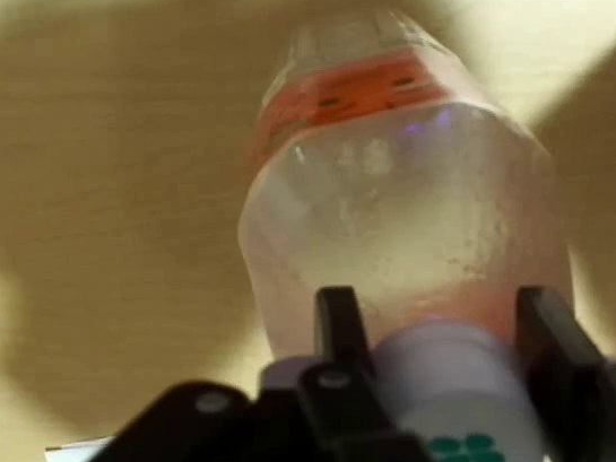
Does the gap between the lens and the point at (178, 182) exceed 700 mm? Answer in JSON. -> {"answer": false}
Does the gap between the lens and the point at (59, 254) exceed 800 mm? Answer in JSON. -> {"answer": false}
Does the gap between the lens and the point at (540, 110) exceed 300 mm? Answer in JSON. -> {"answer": true}
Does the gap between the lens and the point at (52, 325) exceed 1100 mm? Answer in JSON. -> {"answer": false}
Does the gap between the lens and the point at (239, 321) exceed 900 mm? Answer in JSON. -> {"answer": false}
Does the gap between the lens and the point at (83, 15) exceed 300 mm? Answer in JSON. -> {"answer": true}
